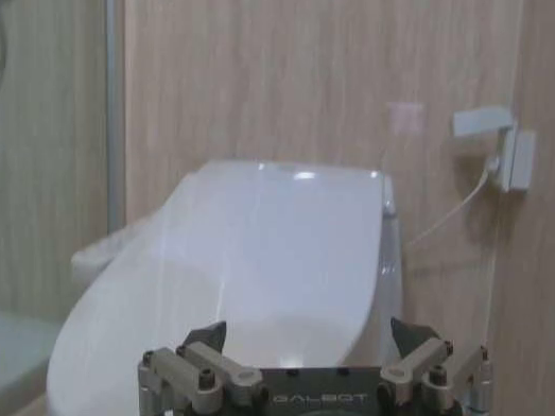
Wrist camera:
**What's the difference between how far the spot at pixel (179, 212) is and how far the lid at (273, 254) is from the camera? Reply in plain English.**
Around 9.6 cm, I think.

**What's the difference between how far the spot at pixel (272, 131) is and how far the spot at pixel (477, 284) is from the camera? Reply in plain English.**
Around 17.3 cm, I think.

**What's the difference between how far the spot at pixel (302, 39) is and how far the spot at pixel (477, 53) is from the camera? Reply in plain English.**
Around 13.5 cm, I think.

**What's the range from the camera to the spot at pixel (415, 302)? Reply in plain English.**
Roughly 80.2 cm.

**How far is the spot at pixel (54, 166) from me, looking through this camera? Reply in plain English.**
Its depth is about 91.5 cm.

